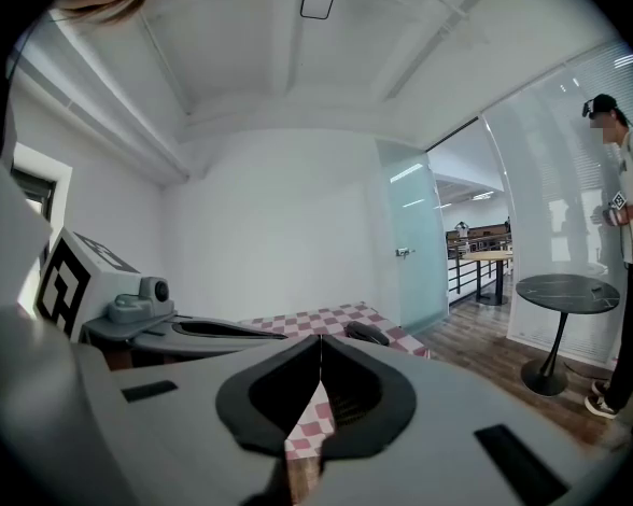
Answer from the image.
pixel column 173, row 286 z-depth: 128.4 cm.
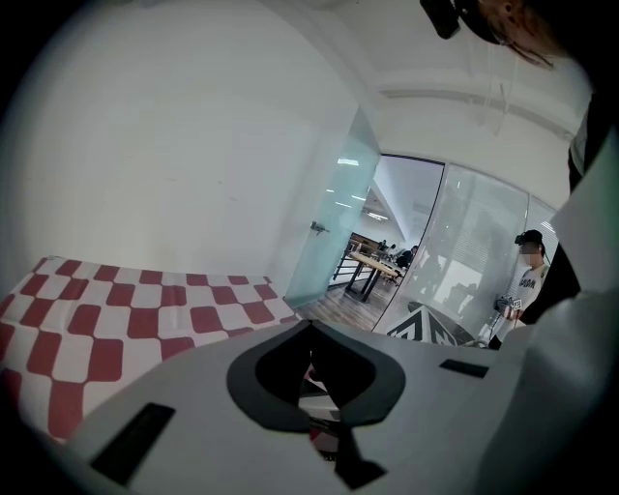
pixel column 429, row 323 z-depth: 10.7 cm.
